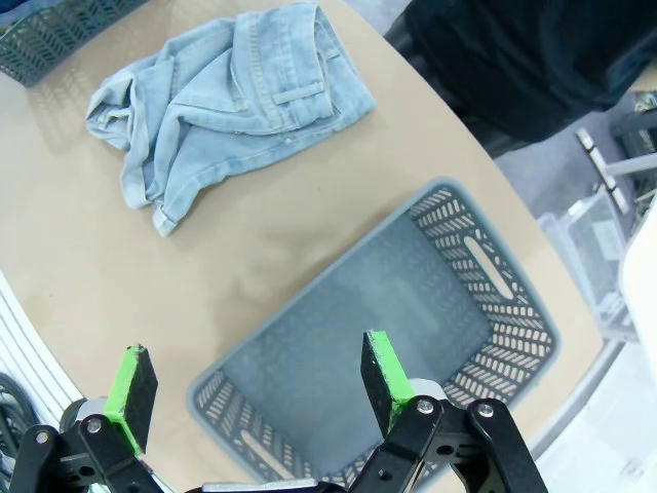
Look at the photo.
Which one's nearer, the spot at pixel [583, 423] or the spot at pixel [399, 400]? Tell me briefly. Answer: The spot at pixel [399, 400], by the look of it.
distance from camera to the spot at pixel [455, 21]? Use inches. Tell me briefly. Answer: 17.2 inches.
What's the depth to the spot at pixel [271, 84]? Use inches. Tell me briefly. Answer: 15.3 inches or so.
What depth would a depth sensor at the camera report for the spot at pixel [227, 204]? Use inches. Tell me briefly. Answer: About 16.0 inches.
